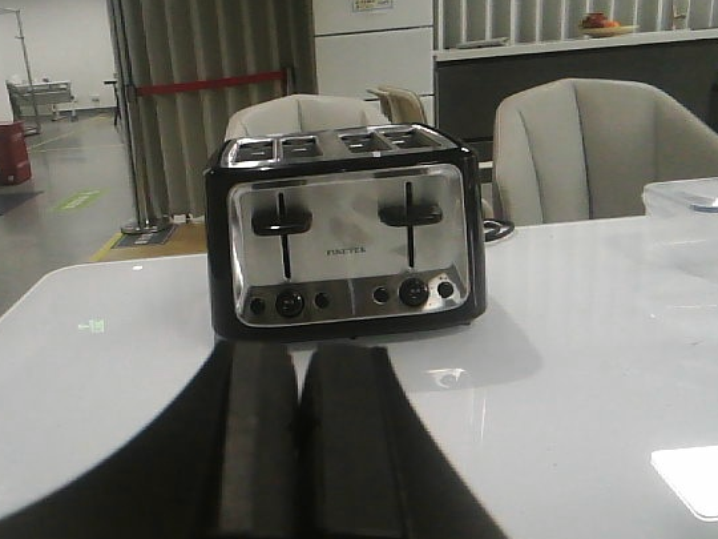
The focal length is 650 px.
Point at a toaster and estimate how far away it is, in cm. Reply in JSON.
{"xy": [345, 232], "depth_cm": 59.4}
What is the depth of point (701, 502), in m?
0.382
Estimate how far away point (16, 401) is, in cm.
56.9
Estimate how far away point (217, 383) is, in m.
0.102
